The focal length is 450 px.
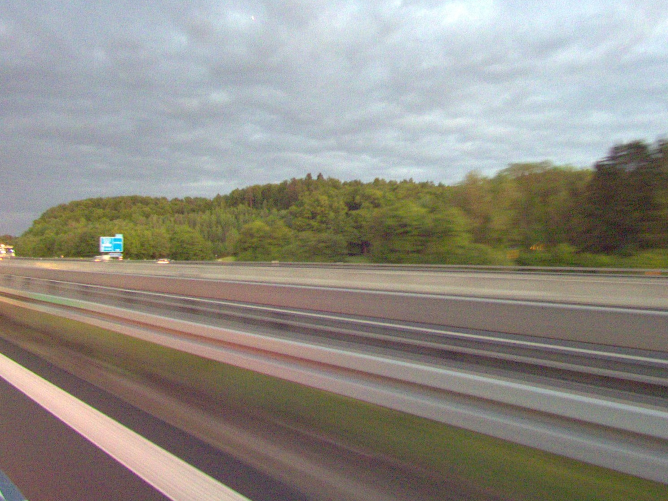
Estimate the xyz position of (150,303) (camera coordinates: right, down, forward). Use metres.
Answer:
(-4.46, 1.25, 11.01)

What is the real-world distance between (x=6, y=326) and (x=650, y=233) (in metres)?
71.7

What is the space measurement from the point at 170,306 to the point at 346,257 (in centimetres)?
6729

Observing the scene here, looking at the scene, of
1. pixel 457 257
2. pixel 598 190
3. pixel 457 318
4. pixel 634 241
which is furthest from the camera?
pixel 598 190

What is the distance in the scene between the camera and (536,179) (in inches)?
3089

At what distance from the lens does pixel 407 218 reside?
61.2 m

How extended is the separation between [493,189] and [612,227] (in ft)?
61.2

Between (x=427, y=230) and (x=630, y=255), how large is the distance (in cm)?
3035

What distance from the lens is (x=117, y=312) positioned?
46.9 feet

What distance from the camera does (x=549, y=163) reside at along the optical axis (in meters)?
76.9

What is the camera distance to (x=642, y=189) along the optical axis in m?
64.4

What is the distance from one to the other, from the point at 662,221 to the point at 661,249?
434 cm

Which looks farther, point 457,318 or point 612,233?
point 612,233

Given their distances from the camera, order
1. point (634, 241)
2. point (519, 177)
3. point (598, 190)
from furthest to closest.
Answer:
point (519, 177)
point (598, 190)
point (634, 241)

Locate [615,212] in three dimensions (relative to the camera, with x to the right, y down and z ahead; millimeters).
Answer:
(42222, -5526, 66642)

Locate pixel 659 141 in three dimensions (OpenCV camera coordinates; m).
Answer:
(46.75, -15.17, 63.63)

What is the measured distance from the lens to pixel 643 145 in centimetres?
6540

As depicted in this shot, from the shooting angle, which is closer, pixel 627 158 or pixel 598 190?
pixel 627 158

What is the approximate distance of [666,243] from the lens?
195ft

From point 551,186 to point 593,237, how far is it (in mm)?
10415

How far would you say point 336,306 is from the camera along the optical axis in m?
16.2

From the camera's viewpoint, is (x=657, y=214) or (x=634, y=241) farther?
(x=634, y=241)

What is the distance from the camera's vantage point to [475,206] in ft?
243
